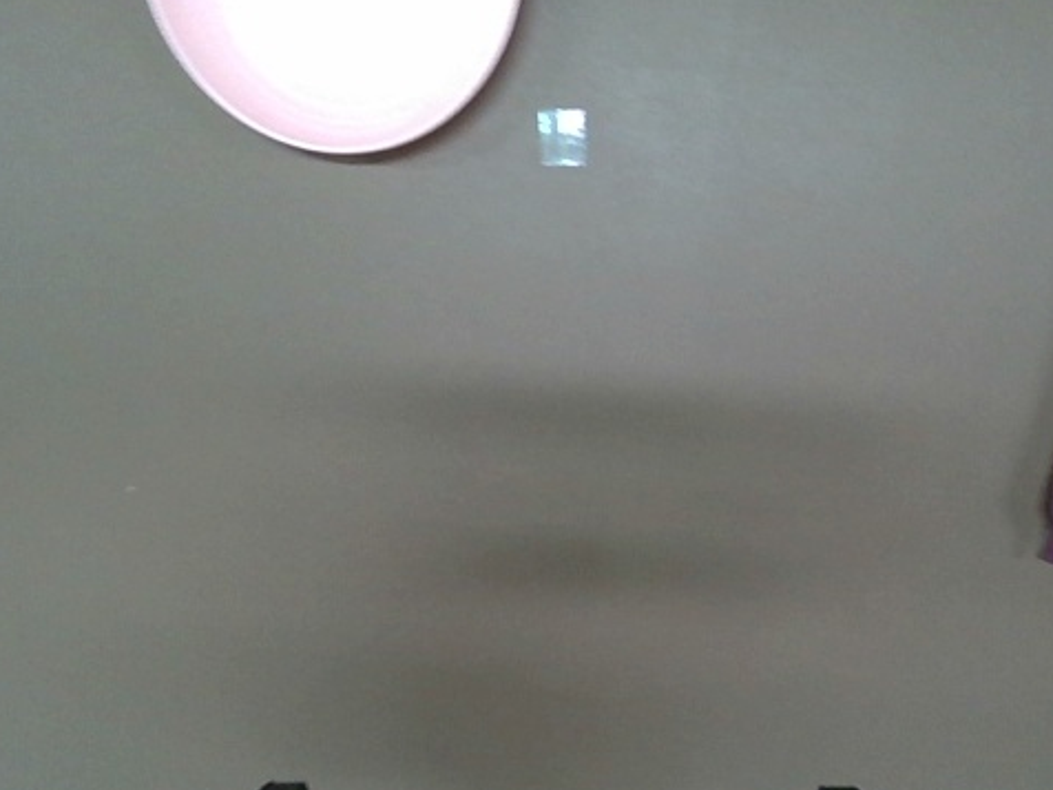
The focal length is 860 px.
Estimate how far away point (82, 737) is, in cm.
60.0
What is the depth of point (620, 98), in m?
0.476
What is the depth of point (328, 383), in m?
0.526
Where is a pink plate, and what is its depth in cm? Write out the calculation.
Position in the image: (335, 43)
Edges: (169, 46), (505, 46)
Size in pixels = 505 - 169 = 336 px
Real size: about 17.7 cm
Distance from the camera = focal length * real size / size in pixels = 860 * 17.7 / 336 = 45.3 cm
